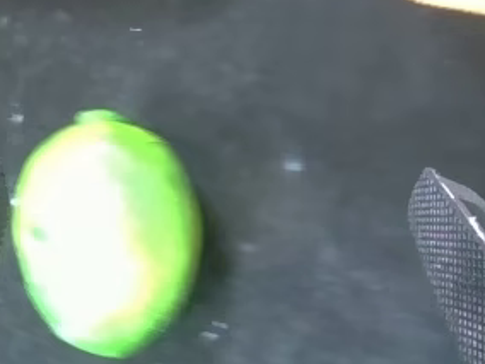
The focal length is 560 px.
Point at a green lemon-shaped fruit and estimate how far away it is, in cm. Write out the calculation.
Pixel: (105, 217)
Opposite edges: (40, 146), (172, 319)
Size in the image = sqrt((172 - 40)^2 + (319 - 146)^2) = 218 px
True size ≈ 7.2 cm
Distance from the camera = focal length * true size / size in the image = 560 * 7.2 / 218 = 18.5 cm
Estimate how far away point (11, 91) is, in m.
0.24
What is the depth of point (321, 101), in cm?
21.6
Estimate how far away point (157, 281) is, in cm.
17.7
